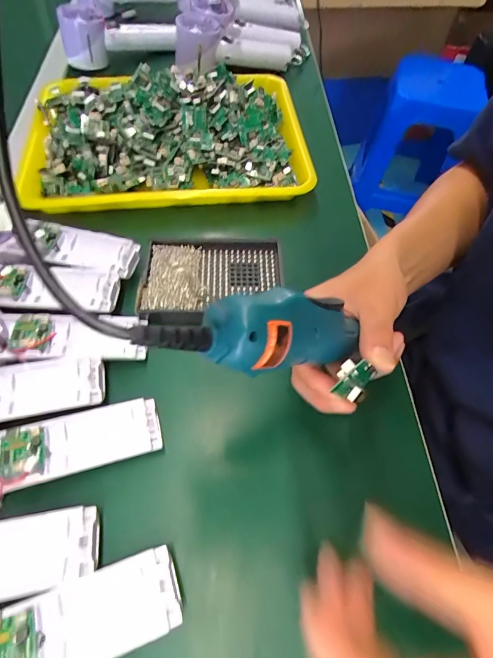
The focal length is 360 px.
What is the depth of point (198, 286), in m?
0.34
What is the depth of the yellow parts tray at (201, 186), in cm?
43.9
